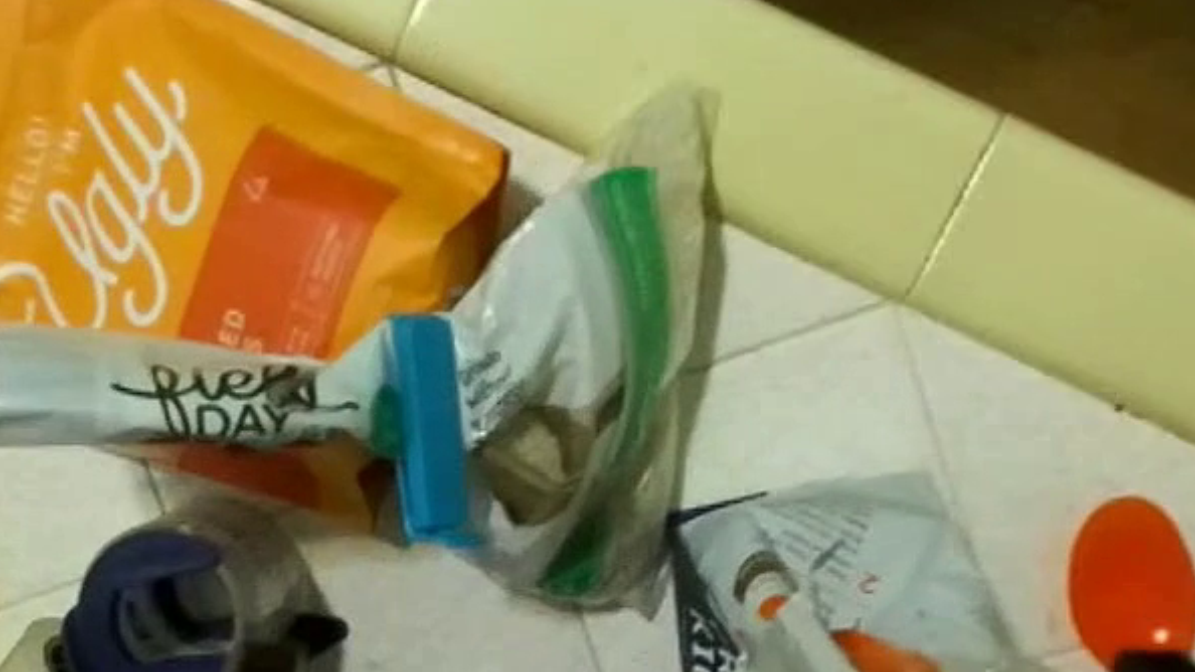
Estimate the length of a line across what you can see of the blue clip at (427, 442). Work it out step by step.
Physical size: about 5.7 cm
Opposite edges: (410, 314), (442, 545)
Apparent size = sqrt((442 - 410)^2 + (545 - 314)^2) = 233 px
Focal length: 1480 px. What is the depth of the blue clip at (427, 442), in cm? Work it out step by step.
Distance from the camera = focal length * physical size / apparent size = 1480 * 5.7 / 233 = 36.2 cm
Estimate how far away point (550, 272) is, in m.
0.36
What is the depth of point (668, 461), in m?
0.41
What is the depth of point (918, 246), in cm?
39.7
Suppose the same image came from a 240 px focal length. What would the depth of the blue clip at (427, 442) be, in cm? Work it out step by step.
Distance from the camera = focal length * physical size / apparent size = 240 * 5.7 / 233 = 5.9 cm
